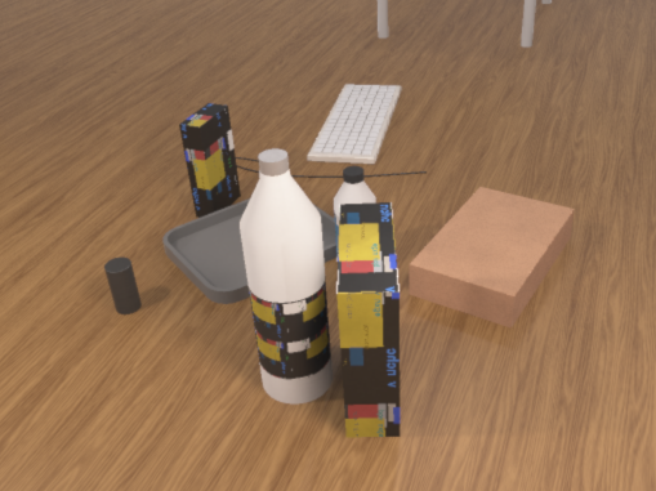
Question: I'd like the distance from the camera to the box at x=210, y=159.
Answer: approximately 1.198 m

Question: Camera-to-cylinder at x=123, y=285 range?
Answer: approximately 1.020 m

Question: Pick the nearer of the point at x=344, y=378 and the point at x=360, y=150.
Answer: the point at x=344, y=378

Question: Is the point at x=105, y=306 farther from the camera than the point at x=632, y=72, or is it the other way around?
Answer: the point at x=632, y=72

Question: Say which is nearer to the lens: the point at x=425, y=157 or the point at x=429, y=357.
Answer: the point at x=429, y=357

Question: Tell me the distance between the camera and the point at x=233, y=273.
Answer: approximately 1.112 m

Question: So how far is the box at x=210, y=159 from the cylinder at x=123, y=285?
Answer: approximately 0.281 m

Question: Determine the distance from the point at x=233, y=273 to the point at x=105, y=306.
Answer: approximately 0.193 m

